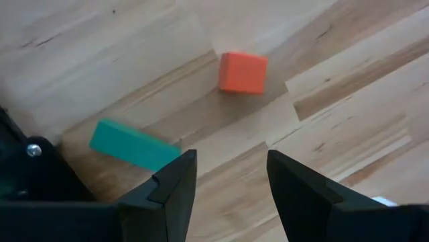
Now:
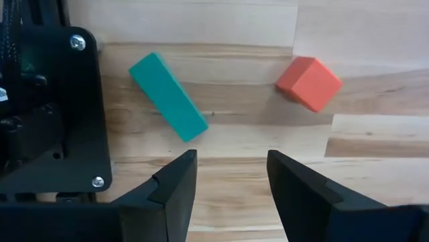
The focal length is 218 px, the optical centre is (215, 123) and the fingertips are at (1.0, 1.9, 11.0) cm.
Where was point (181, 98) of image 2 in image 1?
[145, 143]
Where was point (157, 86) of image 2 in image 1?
[118, 145]
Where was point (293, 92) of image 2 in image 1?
[230, 90]
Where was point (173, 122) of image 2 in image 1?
[149, 166]
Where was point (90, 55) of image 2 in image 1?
[49, 154]
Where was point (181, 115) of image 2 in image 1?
[153, 156]
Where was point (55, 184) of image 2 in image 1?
out of view
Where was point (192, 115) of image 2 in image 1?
[162, 151]
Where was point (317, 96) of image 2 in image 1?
[253, 82]
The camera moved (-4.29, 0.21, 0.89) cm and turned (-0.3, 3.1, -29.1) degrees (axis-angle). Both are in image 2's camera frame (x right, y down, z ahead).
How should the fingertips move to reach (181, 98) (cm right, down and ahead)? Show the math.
Same point in image 1: (145, 143)
Lens distortion: small
Without the rotation = (145, 143) rotated by (0.3, -3.1, 29.1) degrees = (132, 102)
Shift in x = 132 - 181 = -49 px
Pixels from centre = 132 - 215 = -83 px
Depth = (focal length · move right - pixels from centre · move ahead) / shift = (218 · (-4.29) - (-83) · 0.89) / (-49) = (-935.22 - (-73.87)) / (-49) = -861.35 / (-49) = 17.6 cm
Right of the camera = (x - centre x) · depth / focal length = (181 - 215) · 17.6 / 218 = -2.7 cm
Down from the camera = (y - centre y) · depth / focal length = (98 - 123) · 17.6 / 218 = -2.0 cm
From the fingertips = (right, down, depth) - fingertips = (-2.7, -2.0, 17.6) - (1.0, 1.9, 11.0) = (-3.7, -3.9, 6.6) cm
Between the fingers? no
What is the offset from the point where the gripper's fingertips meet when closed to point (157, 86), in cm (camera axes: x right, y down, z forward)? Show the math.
Same point in image 1: (118, 145)
Lens distortion: small
Without the rotation = (118, 145) rotated by (0.3, -3.1, 29.1) degrees = (106, 90)
Shift in x = 106 - 157 = -51 px
Pixels from centre = 106 - 215 = -109 px
Depth = (focal length · move right - pixels from centre · move ahead) / shift = (218 · (-4.29) - (-109) · 0.89) / (-51) = (-935.22 - (-97.01)) / (-51) = -838.21 / (-51) = 16.4 cm
Right of the camera = (x - centre x) · depth / focal length = (157 - 215) · 16.4 / 218 = -4.4 cm
Down from the camera = (y - centre y) · depth / focal length = (86 - 123) · 16.4 / 218 = -2.8 cm
From the fingertips = (right, down, depth) - fingertips = (-4.4, -2.8, 16.4) - (1.0, 1.9, 11.0) = (-5.4, -4.7, 5.4) cm
Between the fingers? no
